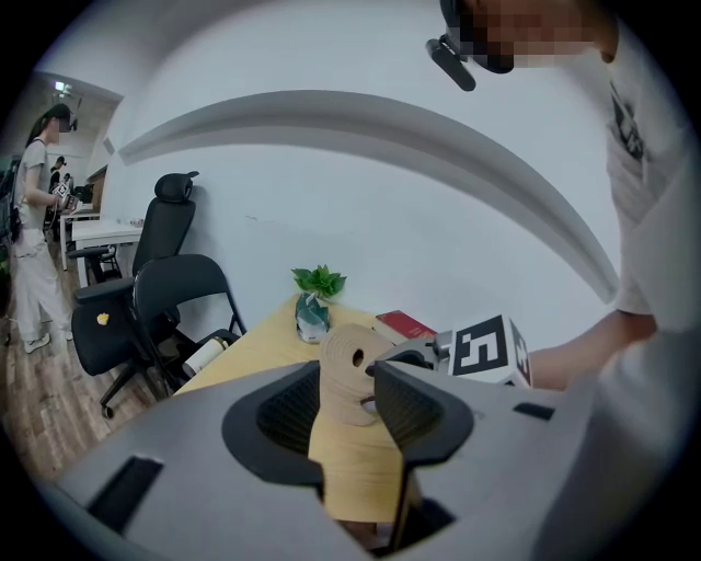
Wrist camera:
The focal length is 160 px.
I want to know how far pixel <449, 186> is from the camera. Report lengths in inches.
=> 21.1 inches
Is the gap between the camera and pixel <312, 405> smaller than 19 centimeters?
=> yes
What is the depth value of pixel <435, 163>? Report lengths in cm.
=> 52.2 centimeters
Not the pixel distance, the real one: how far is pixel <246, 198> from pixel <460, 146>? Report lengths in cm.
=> 91.3 centimeters
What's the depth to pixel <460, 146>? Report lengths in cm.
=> 45.3 centimeters
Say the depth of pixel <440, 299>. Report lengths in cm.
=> 63.6 centimeters
